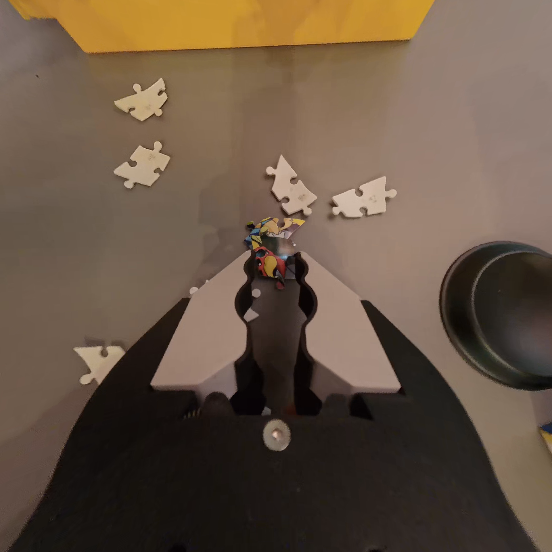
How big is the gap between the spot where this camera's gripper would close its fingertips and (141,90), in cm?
17.0

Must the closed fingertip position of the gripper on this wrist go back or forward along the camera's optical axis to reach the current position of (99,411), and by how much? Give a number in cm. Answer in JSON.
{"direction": "back", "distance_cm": 9.6}

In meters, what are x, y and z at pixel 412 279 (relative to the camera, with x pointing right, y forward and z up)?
(0.089, 0.152, -0.002)

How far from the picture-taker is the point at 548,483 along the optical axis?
128 millimetres

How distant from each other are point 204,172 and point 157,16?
0.11 metres

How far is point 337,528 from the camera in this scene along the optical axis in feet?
0.12

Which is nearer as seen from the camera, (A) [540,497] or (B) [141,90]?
(A) [540,497]

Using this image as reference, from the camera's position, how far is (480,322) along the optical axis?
134 millimetres

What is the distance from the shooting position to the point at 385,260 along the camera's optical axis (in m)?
0.15

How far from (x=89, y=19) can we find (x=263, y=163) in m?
0.16

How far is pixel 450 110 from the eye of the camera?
17.4cm

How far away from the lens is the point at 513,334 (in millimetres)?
132

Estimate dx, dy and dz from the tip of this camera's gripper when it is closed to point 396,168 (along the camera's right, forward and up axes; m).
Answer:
(0.086, 0.014, 0.063)

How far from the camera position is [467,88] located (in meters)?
0.18

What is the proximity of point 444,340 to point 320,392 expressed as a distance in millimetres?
116

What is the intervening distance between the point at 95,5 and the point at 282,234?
202mm

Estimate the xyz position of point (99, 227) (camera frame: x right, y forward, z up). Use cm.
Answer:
(-12.4, 16.3, 3.4)

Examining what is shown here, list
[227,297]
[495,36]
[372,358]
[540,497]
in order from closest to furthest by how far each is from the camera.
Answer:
[372,358] → [227,297] → [540,497] → [495,36]

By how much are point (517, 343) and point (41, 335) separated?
29.0 cm

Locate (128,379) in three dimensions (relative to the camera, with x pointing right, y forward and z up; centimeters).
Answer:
(-4.1, 6.4, -2.9)

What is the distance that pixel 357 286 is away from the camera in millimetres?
152

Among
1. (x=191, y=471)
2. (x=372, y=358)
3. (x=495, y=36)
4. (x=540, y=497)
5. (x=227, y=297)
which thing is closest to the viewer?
(x=191, y=471)

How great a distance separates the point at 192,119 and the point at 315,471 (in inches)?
8.59

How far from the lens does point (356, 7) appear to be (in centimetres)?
16.3

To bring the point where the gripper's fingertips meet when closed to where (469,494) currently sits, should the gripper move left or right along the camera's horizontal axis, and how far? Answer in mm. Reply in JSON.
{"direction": "right", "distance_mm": 37}

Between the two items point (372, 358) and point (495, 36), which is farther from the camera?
point (495, 36)

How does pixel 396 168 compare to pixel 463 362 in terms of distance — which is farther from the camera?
pixel 396 168
